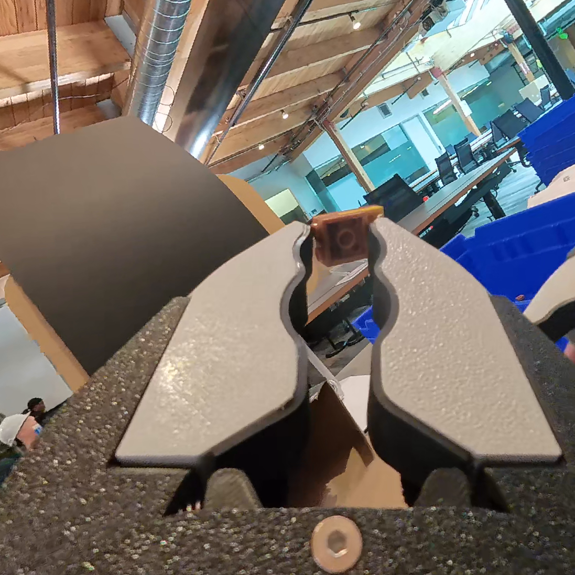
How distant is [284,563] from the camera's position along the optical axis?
5.1 cm

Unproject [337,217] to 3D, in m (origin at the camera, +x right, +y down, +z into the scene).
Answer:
(0.018, -0.023, 0.136)

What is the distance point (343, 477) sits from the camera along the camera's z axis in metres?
0.41

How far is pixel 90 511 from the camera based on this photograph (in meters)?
0.06

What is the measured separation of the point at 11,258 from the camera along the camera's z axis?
21.13 inches

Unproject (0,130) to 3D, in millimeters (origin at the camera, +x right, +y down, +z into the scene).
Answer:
(-2583, -1478, 4200)

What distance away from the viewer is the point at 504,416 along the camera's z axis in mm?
66

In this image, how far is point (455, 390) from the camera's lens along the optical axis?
0.07m

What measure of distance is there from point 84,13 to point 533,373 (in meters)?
4.29

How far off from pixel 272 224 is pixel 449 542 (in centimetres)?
61.0

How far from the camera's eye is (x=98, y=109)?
4586 millimetres

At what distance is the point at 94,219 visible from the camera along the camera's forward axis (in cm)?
58.9

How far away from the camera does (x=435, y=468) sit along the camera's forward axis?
6.7 cm

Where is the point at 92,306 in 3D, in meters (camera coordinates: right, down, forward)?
(-0.218, 0.019, 0.530)

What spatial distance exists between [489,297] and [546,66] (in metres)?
1.69
